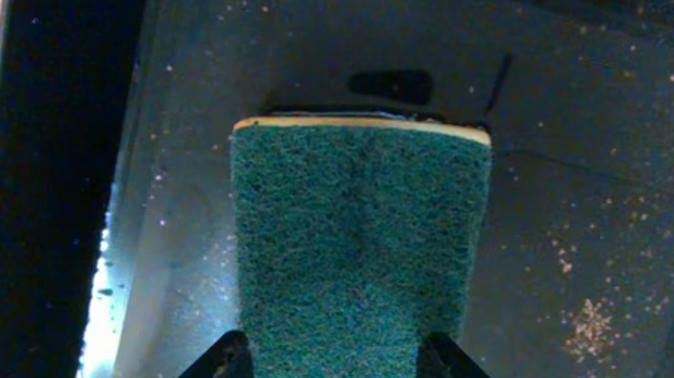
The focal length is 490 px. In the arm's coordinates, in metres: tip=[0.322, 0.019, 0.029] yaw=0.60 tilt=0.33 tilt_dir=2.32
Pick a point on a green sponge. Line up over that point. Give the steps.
Green sponge: pixel (359, 260)
Where the gripper would land: (330, 343)
Offset right in the image ≈ 0.005 m
Offset up in the image ≈ 0.018 m
Image right, in the arm's axes = (cos(yaw), sin(yaw)) = (cos(0.60), sin(0.60)) = (0.825, 0.565)
Image up, in the arm's axes = (-sin(yaw), cos(yaw)) = (-0.565, 0.825)
Move = offset right × image right + offset up × image up = 0.005 × (0.825, 0.565) + 0.018 × (-0.565, 0.825) = (-0.006, 0.018) m
New position = tip + move = (0.322, 0.019) + (-0.006, 0.018) = (0.316, 0.037) m
Distance to move = √((-0.006)² + 0.018²) = 0.019 m
Lined up to begin with (within 0.02 m)? 0.019 < 0.02, so yes
